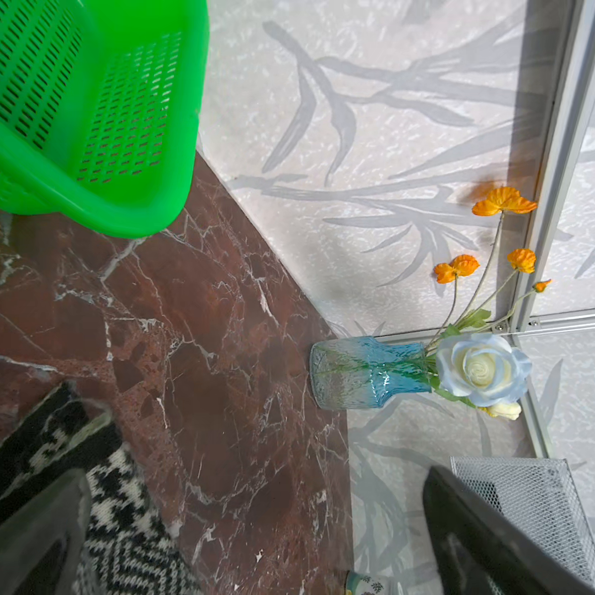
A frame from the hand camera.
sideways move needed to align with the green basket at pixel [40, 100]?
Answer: 147 millimetres left.
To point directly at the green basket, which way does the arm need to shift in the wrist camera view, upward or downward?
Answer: Up.
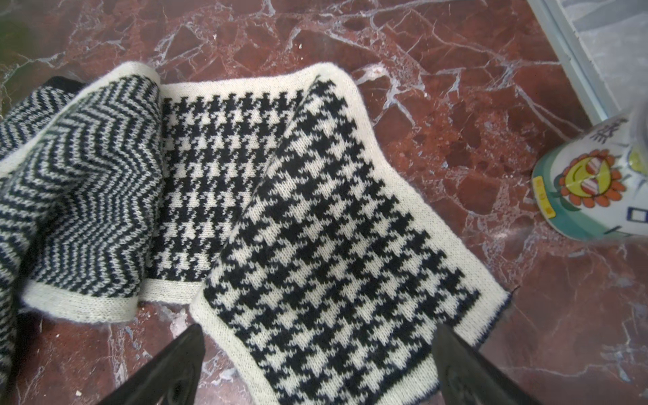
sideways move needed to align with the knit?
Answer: 86 millimetres left.
